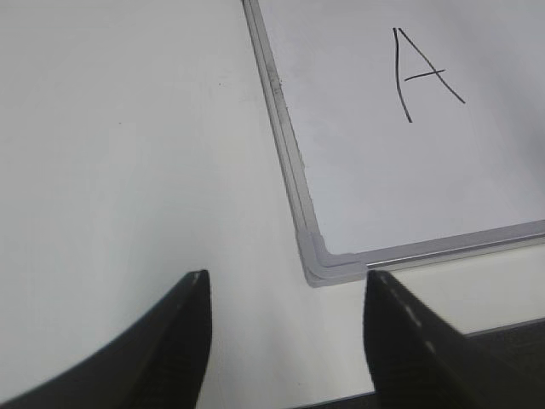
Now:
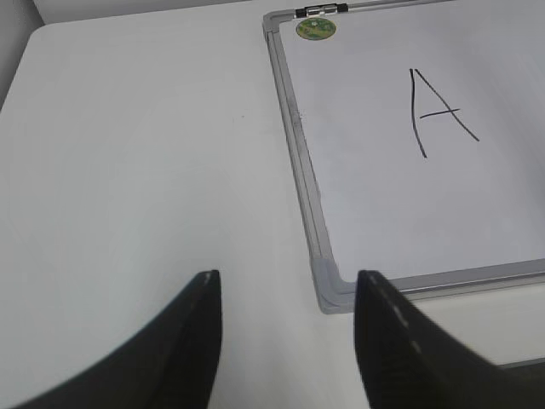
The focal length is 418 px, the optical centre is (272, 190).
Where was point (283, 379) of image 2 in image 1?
[272, 355]
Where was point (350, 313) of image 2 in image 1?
[337, 286]
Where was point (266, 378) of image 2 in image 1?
[254, 355]
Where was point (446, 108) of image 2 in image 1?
[431, 69]
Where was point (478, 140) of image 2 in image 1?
[464, 102]
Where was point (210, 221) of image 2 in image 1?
[191, 197]
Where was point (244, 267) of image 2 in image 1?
[228, 243]
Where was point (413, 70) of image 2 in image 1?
[396, 29]
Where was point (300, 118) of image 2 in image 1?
[280, 83]
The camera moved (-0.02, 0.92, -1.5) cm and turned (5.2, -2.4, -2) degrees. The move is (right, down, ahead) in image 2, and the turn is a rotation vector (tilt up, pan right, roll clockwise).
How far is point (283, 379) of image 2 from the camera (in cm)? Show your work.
In image 1: (272, 355)
Lens distortion: small
Corrected for the turn = (272, 355) rotated by (-5.2, 2.4, 2) degrees = (283, 401)
Parallax in y = 401 - 379 = 22 px
Pixels from centre = 401 - 190 = 211 px
Depth = (focal length * move down - pixels from centre * move ahead) / parallax = (418 * 0.92 - 211 * (-1.5)) / 22 = (384.56 - (-316.5)) / 22 = 701.06 / 22 = 31.9 cm
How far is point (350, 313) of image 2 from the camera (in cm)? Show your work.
In image 1: (337, 286)
Lens distortion: small
Corrected for the turn = (337, 286) rotated by (-5.2, 2.4, 2) degrees = (353, 330)
Parallax in y = 330 - 313 = 17 px
Pixels from centre = 330 - 190 = 140 px
Depth = (focal length * move down - pixels from centre * move ahead) / parallax = (418 * 0.92 - 140 * (-1.5)) / 17 = (384.56 - (-210)) / 17 = 594.56 / 17 = 35.0 cm
